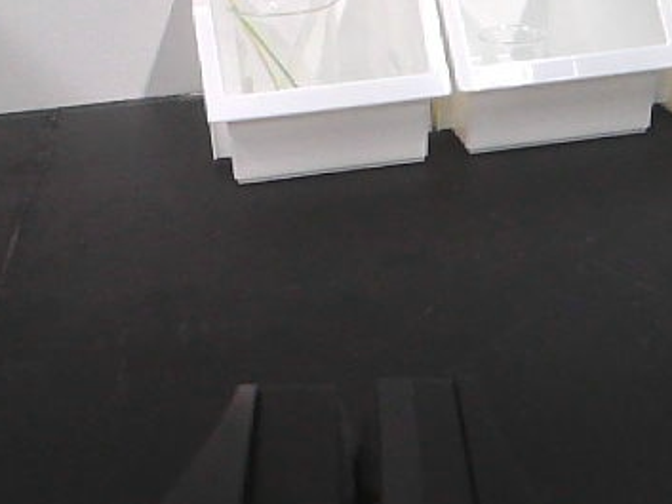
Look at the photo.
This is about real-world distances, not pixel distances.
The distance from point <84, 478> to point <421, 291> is 0.196 m.
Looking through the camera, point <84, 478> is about 0.391 m away.
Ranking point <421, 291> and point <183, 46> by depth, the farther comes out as point <183, 46>.
